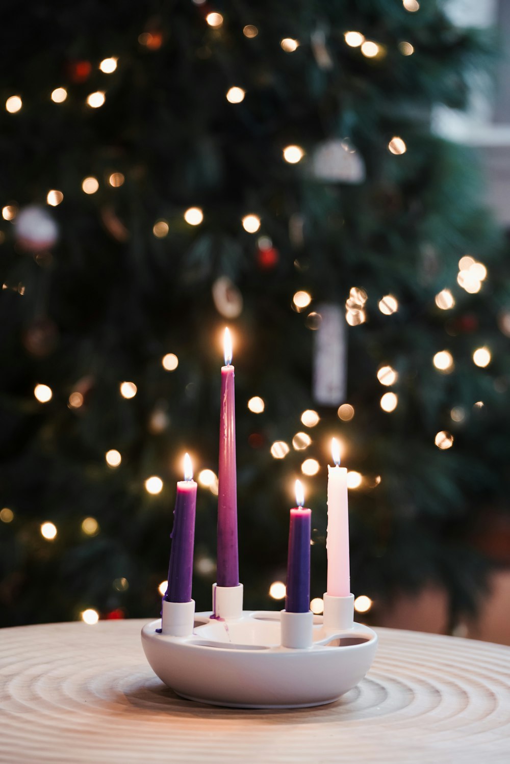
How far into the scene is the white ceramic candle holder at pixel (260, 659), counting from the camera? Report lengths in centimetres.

125.4 centimetres

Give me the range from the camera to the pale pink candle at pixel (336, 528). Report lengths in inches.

54.5 inches

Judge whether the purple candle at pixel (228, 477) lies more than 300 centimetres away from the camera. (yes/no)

no

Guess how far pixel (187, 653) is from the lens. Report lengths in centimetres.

127.6 centimetres

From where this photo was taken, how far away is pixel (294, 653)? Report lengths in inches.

49.5 inches

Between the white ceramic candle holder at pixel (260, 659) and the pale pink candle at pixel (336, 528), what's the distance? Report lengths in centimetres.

18.6 centimetres

